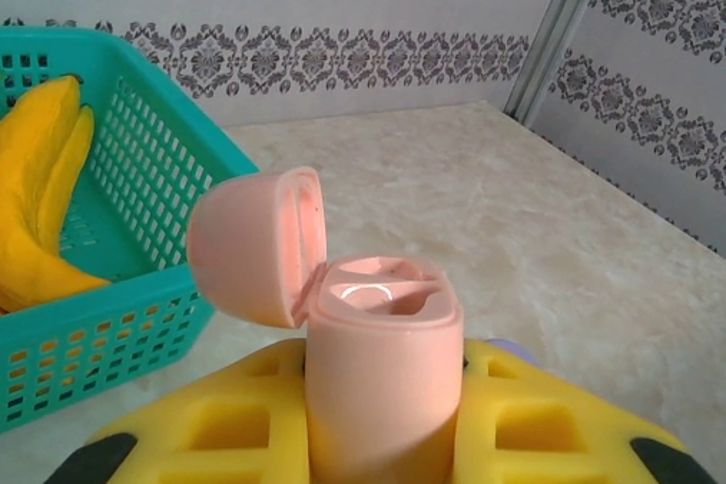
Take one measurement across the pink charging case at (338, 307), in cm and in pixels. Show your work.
True size ≈ 4.8 cm
Opposite edges: (258, 175), (442, 480)
Apparent size = √((442 − 258)² + (480 − 175)²) = 356 px
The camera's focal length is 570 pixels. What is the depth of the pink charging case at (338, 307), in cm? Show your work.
Depth = focal length × true size ÷ apparent size = 570 × 4.8 ÷ 356 = 7.7 cm
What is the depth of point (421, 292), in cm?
8.4
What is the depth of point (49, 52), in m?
0.383
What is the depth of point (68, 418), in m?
0.273
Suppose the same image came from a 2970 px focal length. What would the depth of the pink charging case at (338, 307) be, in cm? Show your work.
Depth = focal length × true size ÷ apparent size = 2970 × 4.8 ÷ 356 = 40.0 cm
